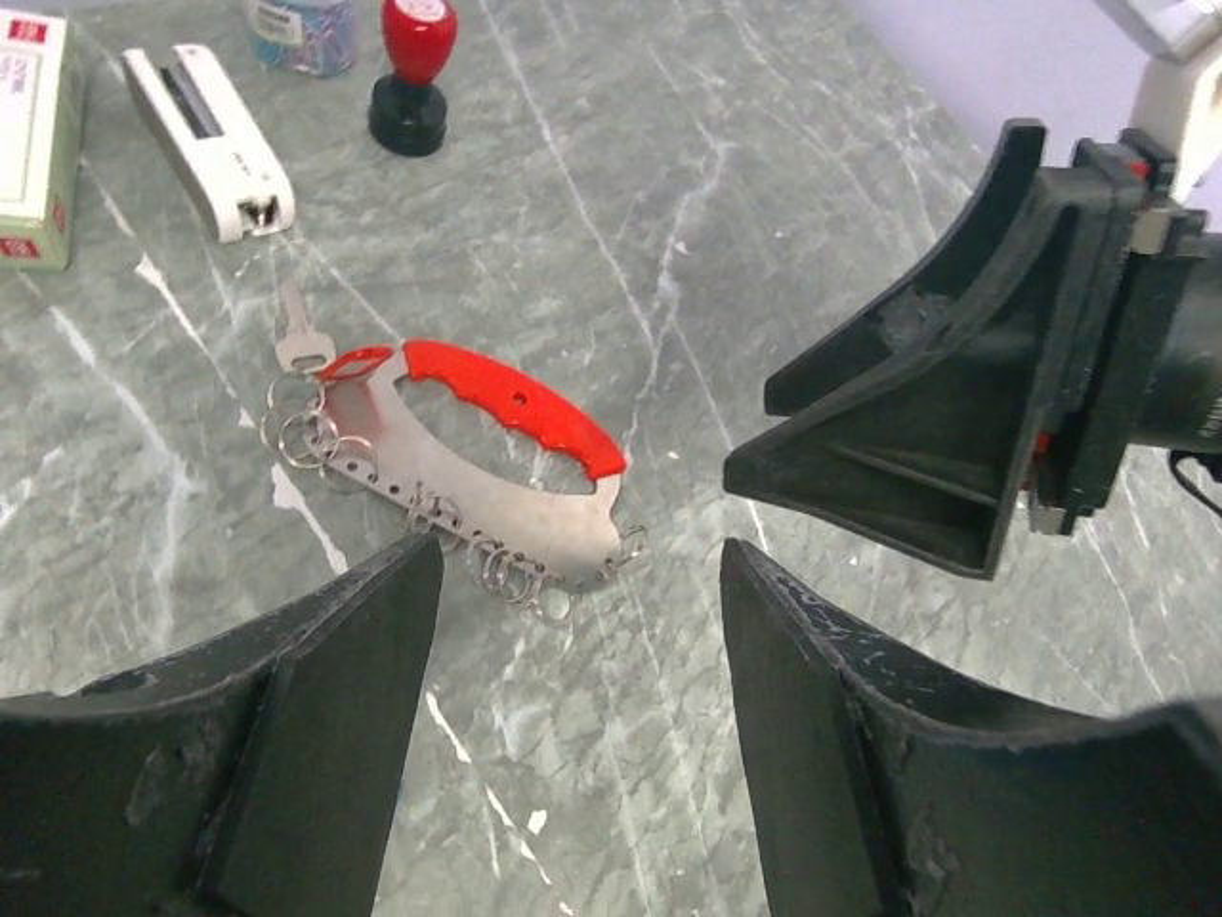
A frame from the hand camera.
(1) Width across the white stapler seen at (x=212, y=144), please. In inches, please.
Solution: 1.6 inches.
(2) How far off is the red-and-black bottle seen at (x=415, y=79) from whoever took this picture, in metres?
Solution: 0.372 metres.
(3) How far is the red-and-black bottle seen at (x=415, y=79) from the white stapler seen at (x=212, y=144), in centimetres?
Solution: 10.2 centimetres.
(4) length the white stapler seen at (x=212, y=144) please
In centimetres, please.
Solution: 9.3 centimetres.
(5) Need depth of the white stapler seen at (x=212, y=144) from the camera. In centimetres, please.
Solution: 33.3 centimetres.
